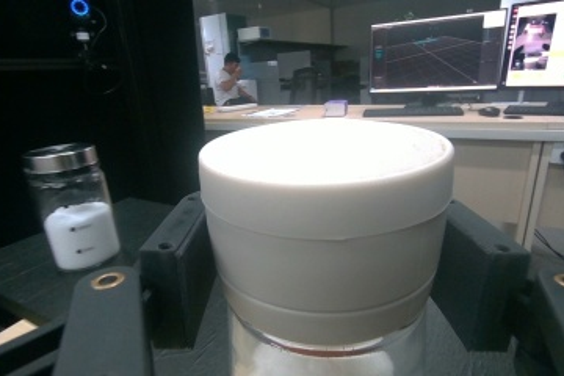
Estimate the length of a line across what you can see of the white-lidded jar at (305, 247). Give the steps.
Real span ≈ 4.9 cm
Edge pixels: (213, 247), (441, 247)
Span in pixels = 441 − 213 = 228 px
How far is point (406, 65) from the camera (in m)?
1.541
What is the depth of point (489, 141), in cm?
119.2
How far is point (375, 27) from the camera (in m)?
1.559
